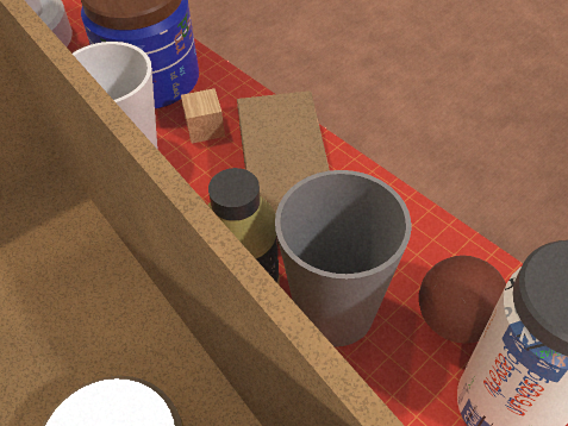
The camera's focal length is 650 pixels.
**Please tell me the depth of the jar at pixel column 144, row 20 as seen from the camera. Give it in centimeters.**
50.7 cm

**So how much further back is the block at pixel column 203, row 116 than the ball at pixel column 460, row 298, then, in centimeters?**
13.5 cm

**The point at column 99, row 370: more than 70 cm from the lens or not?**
no

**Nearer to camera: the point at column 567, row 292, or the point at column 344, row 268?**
the point at column 567, row 292

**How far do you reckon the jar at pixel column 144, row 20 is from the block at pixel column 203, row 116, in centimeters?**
8.5 cm

